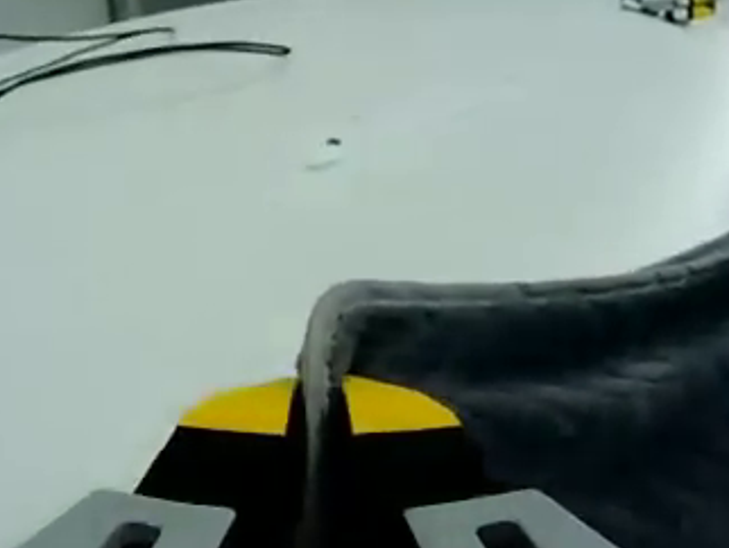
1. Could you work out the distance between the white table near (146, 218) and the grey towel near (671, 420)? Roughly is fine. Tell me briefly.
approx 26cm
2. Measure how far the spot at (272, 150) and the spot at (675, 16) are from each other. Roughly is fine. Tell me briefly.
Straight line: 101cm.
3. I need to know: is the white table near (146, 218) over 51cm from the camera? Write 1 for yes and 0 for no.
0
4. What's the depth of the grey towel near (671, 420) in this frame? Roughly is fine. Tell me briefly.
13cm from the camera.
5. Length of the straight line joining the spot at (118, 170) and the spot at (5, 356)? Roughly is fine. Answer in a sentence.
That's roughly 16cm.
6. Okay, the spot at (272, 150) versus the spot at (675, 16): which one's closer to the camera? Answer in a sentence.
The spot at (272, 150) is nearer.
